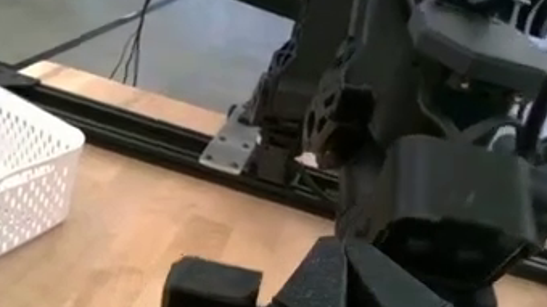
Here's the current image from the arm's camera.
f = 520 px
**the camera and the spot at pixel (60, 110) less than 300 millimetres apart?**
no

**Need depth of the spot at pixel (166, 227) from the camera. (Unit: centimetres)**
51.0 centimetres

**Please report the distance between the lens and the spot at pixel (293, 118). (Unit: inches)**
22.0 inches

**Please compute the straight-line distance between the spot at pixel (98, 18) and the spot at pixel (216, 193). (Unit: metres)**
3.209 metres

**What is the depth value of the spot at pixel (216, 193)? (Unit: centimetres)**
58.0 centimetres

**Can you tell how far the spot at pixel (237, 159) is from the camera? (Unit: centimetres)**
61.3 centimetres

